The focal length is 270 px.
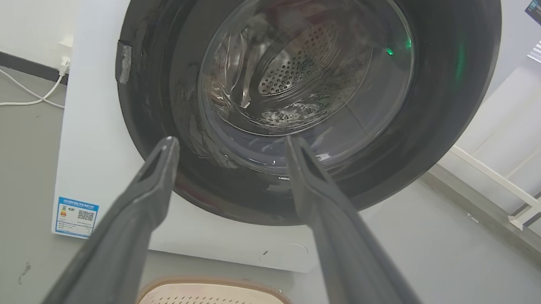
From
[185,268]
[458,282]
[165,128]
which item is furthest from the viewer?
[458,282]

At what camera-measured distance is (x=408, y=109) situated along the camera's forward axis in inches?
16.98

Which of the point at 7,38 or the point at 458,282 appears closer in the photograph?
the point at 7,38

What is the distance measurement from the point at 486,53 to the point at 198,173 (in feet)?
1.39

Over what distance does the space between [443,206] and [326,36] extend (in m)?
1.49

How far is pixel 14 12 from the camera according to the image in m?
0.72

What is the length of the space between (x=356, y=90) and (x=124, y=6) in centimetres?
36.4

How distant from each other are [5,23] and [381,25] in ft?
3.61

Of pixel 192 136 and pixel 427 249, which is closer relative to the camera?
pixel 192 136

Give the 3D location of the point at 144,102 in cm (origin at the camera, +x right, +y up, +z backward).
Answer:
(-16.4, 6.4, -33.4)

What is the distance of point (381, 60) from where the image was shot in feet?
1.35

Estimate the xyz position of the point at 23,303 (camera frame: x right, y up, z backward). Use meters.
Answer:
(-0.427, -0.268, -0.429)

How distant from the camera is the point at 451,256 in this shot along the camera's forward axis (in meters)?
1.21

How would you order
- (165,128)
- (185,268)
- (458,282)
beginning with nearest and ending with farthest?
(165,128) < (185,268) < (458,282)

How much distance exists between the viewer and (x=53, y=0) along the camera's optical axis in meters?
0.72

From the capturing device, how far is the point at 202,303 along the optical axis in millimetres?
508

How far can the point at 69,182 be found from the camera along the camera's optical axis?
43.2 centimetres

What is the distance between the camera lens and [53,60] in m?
0.84

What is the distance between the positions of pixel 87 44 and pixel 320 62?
1.099 ft

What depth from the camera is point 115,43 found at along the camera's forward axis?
0.31m

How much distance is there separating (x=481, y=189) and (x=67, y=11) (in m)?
2.20

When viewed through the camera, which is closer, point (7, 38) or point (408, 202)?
point (7, 38)

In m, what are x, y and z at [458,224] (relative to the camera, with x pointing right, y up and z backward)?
(0.925, -0.358, -1.463)
